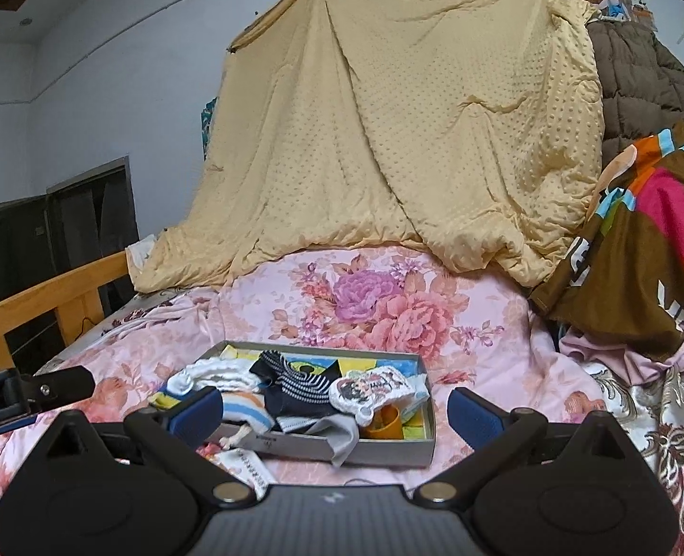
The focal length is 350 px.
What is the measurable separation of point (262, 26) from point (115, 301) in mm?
1628

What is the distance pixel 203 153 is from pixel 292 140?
1.957ft

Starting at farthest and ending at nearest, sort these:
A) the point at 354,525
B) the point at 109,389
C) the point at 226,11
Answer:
1. the point at 226,11
2. the point at 109,389
3. the point at 354,525

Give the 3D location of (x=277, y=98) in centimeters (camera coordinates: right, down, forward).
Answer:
(-20.2, -57.9, 101.8)

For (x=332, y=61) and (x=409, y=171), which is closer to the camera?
(x=409, y=171)

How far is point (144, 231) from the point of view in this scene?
4.756 feet

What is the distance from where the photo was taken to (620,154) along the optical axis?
450 millimetres

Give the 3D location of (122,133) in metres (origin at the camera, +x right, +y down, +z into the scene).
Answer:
(-1.047, -0.721, 1.354)

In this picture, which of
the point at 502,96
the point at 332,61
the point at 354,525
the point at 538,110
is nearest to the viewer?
the point at 354,525

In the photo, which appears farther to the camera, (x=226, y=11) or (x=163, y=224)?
(x=163, y=224)

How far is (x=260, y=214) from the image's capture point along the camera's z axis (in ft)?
2.83

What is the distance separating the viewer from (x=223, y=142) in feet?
3.53

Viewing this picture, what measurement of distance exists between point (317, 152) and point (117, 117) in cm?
123.3

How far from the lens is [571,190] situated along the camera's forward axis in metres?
0.54

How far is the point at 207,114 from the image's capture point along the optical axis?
1205mm

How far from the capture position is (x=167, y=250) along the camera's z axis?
80.0cm

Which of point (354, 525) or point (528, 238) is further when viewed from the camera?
point (528, 238)

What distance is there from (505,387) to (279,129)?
890mm

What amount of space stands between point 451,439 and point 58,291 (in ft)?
2.40

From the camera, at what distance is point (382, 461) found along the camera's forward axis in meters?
0.33

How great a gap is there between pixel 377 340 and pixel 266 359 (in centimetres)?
26.5

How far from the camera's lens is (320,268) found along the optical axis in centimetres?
72.2

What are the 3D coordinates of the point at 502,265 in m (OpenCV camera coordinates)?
(0.293, -0.026, 0.597)
